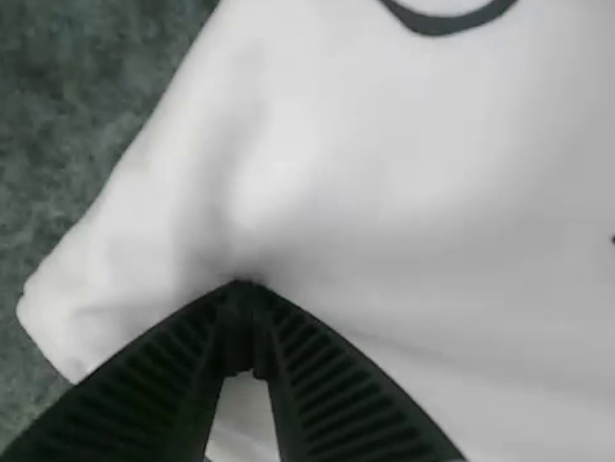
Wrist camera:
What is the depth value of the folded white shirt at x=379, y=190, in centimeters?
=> About 11.3 centimeters from the camera.
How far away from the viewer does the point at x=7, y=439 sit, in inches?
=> Close to 5.5 inches.
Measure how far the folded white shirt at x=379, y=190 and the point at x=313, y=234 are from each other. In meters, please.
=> Around 0.016 meters.
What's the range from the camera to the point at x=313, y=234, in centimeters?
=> Roughly 11.6 centimeters from the viewpoint.
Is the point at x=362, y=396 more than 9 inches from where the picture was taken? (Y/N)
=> N
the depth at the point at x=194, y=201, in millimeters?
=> About 115 millimeters.
